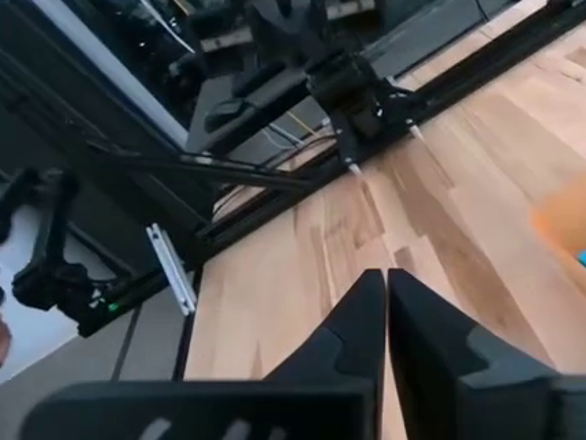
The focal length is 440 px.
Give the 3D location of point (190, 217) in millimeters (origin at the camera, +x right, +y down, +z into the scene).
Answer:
(-166, -4, 756)

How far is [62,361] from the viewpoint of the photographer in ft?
9.319

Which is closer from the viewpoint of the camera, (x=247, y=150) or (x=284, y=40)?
(x=284, y=40)

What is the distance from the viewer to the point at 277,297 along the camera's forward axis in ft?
1.888

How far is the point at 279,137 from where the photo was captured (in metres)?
0.963

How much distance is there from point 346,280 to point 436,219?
0.126 metres

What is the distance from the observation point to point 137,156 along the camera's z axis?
2.176ft

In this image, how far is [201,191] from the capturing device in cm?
77.4

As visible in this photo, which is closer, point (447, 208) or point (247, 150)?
point (447, 208)

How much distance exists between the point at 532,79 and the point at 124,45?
11.177 ft

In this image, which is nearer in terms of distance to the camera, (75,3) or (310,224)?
(310,224)

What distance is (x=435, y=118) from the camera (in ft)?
2.083

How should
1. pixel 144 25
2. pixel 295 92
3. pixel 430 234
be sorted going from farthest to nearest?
1. pixel 144 25
2. pixel 295 92
3. pixel 430 234

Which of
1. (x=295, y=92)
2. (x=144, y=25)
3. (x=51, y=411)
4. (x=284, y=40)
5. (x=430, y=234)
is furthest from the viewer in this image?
(x=144, y=25)

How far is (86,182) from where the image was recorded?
67.0cm

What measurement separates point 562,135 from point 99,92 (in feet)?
10.269

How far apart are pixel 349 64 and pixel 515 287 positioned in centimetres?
36.9

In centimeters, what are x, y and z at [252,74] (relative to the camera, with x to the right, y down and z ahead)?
(-9.7, -35.4, 109.0)

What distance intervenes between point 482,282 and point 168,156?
480 mm

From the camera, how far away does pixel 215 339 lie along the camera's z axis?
0.597 meters

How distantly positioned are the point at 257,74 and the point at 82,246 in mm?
2088

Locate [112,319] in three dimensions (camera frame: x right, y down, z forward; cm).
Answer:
(-32.0, 17.7, 83.8)

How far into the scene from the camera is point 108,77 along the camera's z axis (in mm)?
3147
